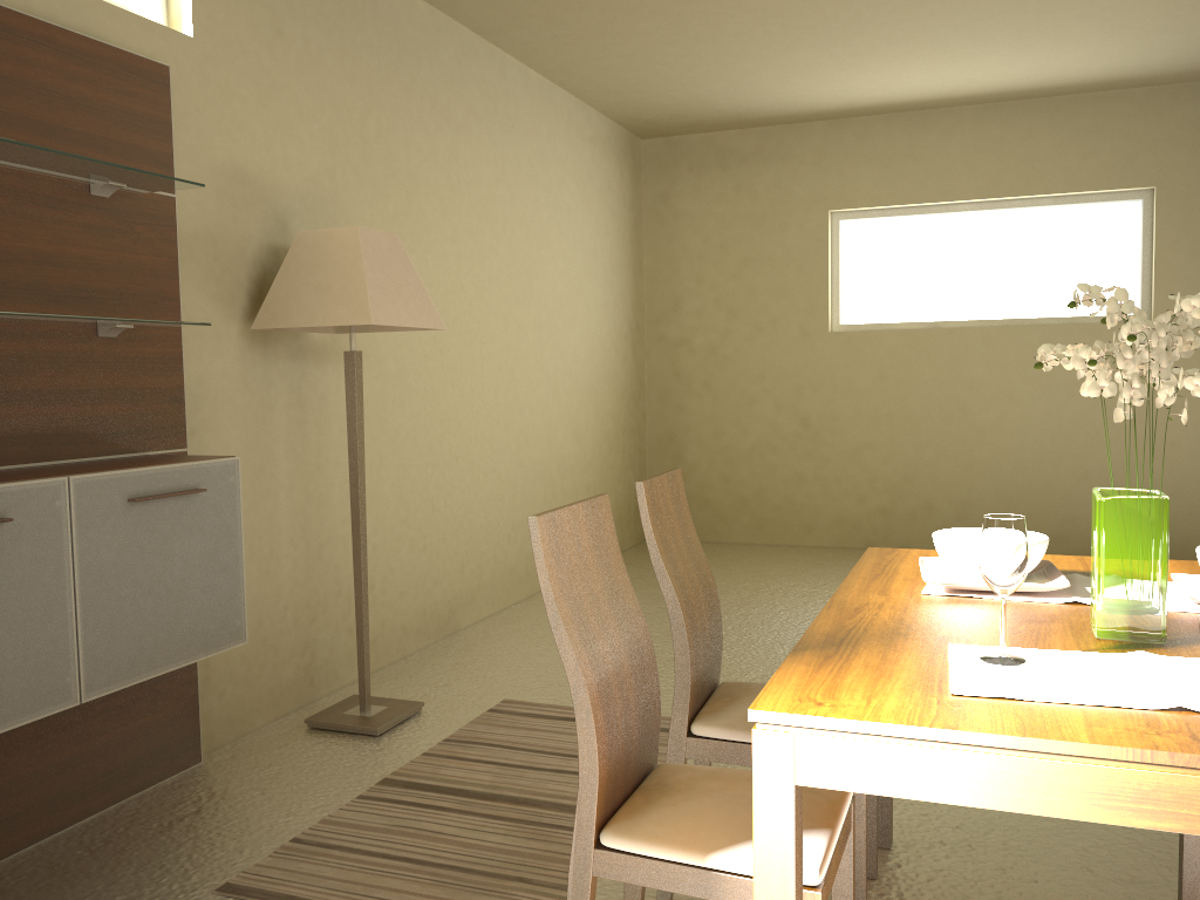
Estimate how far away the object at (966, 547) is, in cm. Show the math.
Edges: (934, 548), (1047, 548)
Real size ≈ 24.0 cm
Apparent size = 1047 − 934 = 113 px
Focal length ≈ 1040 px
Distance from the camera = focal length × real size / apparent size = 1040 × 24.0 / 113 = 220.9 cm
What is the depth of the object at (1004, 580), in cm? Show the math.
Edges: (1003, 513), (1003, 666)
Real size ≈ 24.3 cm
Apparent size = 666 − 513 = 153 px
Distance from the camera = focal length × real size / apparent size = 1040 × 24.3 / 153 = 165.2 cm
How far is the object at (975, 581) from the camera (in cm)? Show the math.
Edges: (921, 575), (1070, 581)
Real size ≈ 31.9 cm
Apparent size = √((1070 − 921)² + (581 − 575)²) = 149 px
Distance from the camera = focal length × real size / apparent size = 1040 × 31.9 / 149 = 222.7 cm
